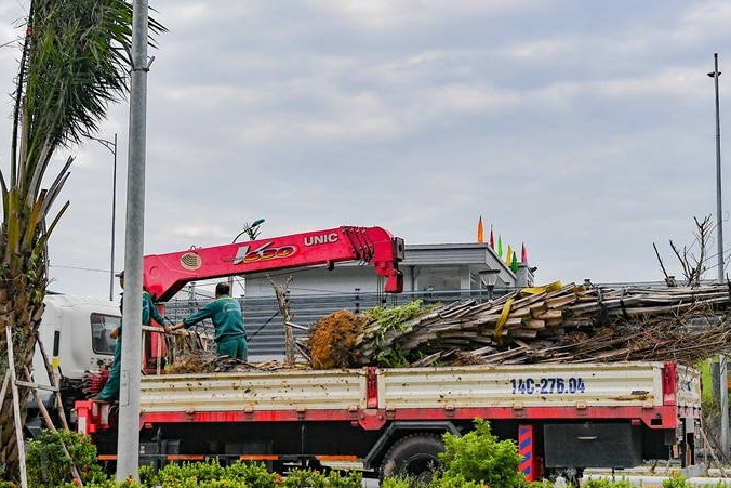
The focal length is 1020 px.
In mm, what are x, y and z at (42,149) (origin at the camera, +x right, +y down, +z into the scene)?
(-3156, -918, 10064)

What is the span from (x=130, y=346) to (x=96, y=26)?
326 centimetres

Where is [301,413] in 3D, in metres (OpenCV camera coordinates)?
(-0.75, 1.98, 11.85)

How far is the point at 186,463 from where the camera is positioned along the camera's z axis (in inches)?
424

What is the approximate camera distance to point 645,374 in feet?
34.4

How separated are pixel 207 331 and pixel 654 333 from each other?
23.6 ft

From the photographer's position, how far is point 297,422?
12.0 metres

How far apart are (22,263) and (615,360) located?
634 cm

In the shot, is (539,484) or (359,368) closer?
(539,484)

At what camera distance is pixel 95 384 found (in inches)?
530

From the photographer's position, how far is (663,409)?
1039 cm

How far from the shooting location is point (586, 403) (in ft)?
35.0

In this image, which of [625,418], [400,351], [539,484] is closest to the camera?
[539,484]

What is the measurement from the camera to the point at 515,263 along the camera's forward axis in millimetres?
37850

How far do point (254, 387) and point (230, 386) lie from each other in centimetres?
31

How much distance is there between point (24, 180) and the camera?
992 centimetres

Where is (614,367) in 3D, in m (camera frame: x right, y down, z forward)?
(2.59, 1.28, 10.57)

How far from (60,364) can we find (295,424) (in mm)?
4000

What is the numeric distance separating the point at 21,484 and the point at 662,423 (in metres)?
6.23

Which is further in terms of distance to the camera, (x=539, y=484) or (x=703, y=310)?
(x=703, y=310)

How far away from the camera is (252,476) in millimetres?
9526

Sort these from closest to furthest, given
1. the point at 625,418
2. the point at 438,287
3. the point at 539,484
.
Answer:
the point at 539,484 < the point at 625,418 < the point at 438,287

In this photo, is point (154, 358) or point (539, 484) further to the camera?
point (154, 358)
